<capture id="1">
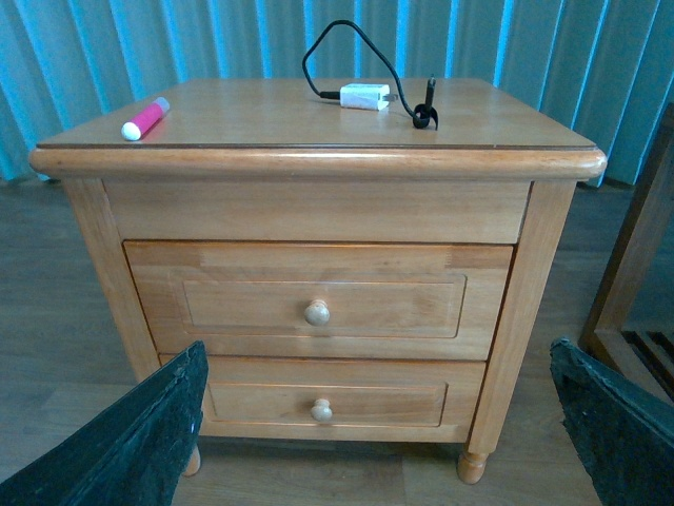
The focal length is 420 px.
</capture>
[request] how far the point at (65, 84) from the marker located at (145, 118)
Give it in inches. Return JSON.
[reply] {"value_in": 56.7}
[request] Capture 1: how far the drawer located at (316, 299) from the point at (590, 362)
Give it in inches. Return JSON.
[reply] {"value_in": 13.5}
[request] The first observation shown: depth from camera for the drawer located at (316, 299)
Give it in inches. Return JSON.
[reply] {"value_in": 16.6}
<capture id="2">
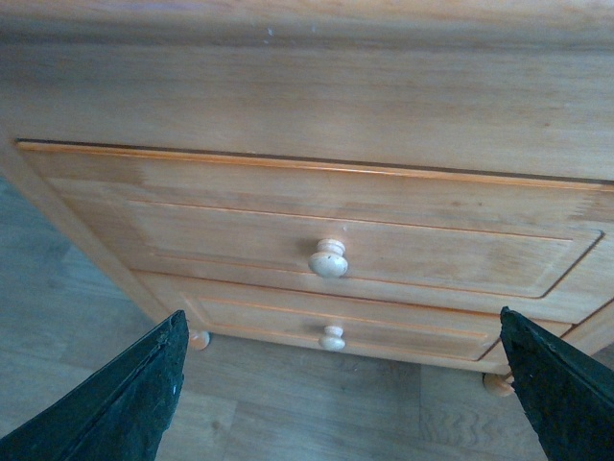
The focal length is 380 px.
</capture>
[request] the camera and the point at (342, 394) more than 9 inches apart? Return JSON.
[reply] {"value": true}
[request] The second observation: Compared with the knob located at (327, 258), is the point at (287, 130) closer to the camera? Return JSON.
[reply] {"value": true}
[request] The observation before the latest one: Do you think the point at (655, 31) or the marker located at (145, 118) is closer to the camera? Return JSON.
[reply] {"value": "marker located at (145, 118)"}
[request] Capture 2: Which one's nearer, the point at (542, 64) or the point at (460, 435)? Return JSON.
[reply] {"value": "point at (542, 64)"}
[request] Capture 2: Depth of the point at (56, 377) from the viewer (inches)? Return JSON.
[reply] {"value_in": 22.3}
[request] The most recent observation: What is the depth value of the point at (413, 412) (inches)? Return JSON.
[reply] {"value_in": 19.6}
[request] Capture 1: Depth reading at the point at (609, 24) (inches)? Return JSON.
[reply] {"value_in": 52.8}
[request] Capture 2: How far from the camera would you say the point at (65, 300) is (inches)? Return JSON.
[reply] {"value_in": 25.4}
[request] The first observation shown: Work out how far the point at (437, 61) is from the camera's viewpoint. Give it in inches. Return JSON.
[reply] {"value_in": 55.2}
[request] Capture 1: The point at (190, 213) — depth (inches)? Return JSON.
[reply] {"value_in": 14.9}
